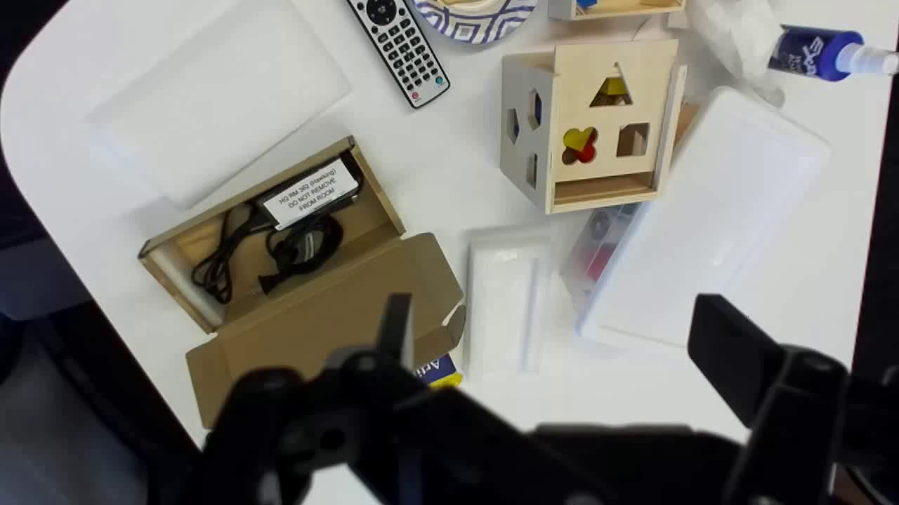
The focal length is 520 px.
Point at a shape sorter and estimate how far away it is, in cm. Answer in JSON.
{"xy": [607, 116], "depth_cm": 51.3}
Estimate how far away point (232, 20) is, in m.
0.508
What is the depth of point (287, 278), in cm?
62.4
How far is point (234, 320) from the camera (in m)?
0.610
